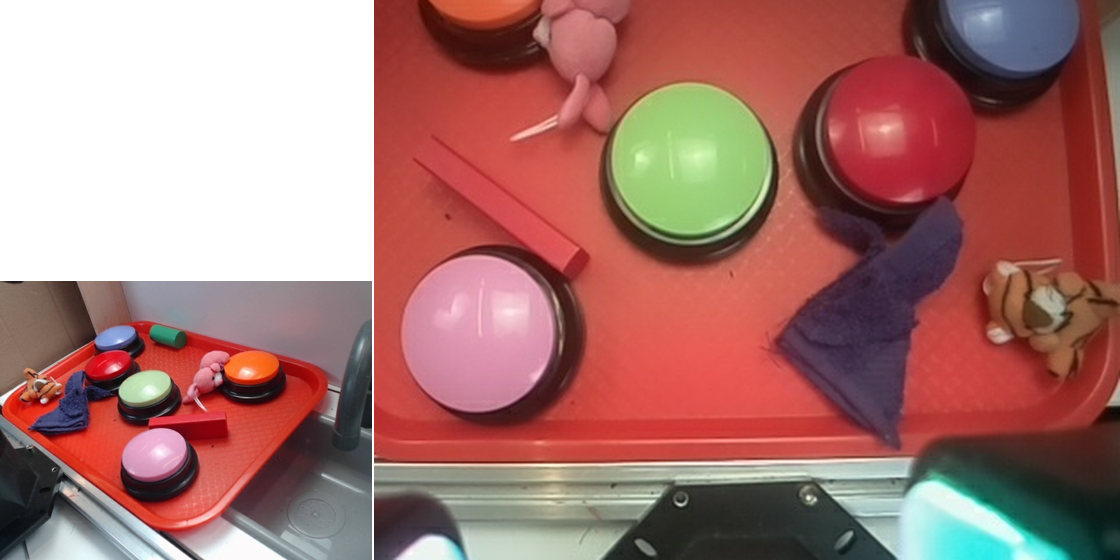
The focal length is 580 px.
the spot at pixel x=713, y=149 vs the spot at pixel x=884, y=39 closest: the spot at pixel x=713, y=149
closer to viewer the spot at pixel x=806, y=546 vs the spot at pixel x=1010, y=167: the spot at pixel x=806, y=546
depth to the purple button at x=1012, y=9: 28.8 cm
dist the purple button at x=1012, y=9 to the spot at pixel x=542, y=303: 26.3 cm
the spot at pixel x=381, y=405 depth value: 26.6 cm
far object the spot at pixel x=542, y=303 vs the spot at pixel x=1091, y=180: the spot at pixel x=1091, y=180
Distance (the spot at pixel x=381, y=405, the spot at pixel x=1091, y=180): 38.0 cm
